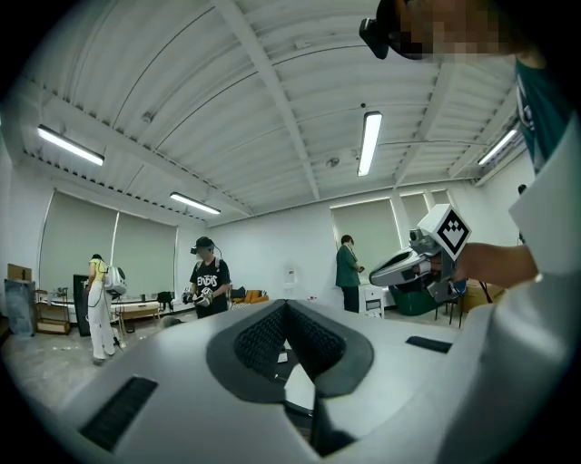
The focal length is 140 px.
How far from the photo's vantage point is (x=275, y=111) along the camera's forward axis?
132.4 centimetres

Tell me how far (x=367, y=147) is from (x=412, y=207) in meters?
2.75

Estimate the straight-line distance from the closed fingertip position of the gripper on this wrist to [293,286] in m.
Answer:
3.25

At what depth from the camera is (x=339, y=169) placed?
2585mm

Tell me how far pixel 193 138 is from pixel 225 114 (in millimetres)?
602

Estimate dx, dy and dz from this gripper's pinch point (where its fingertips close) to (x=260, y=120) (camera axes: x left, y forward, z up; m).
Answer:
(0.383, 1.312, 1.448)

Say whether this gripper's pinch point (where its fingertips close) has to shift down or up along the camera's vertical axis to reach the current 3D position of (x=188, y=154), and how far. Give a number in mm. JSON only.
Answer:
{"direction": "up", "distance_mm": 1263}

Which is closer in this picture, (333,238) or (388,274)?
(388,274)

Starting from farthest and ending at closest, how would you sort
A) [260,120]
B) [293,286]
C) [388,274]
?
[293,286] > [260,120] > [388,274]

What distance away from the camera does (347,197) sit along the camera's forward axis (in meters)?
3.46

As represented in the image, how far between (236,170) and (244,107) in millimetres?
1244

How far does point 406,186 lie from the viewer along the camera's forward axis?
10.071 ft

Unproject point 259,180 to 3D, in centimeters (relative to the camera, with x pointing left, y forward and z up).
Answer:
(64.2, 271.5, 106.6)

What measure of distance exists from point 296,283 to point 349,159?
118.29 inches

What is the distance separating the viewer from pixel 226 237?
14.117ft

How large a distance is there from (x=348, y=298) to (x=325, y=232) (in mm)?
1739

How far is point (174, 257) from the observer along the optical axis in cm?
351.2

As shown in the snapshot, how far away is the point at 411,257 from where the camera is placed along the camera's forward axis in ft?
0.64

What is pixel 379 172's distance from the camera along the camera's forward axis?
2.72 m

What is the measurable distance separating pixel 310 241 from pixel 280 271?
1142 millimetres

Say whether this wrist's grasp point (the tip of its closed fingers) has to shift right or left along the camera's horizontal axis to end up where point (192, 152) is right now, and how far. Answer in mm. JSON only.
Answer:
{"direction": "left", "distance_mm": 1511}

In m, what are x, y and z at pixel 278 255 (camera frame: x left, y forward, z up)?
(0.320, 3.663, -0.634)

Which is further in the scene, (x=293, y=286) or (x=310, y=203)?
(x=310, y=203)

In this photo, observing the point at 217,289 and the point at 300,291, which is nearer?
the point at 217,289

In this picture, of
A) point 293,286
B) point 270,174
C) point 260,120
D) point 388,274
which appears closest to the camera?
point 388,274

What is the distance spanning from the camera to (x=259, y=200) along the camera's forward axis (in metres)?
3.59

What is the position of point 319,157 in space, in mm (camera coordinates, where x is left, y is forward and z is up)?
(-465, 2013, 1200)
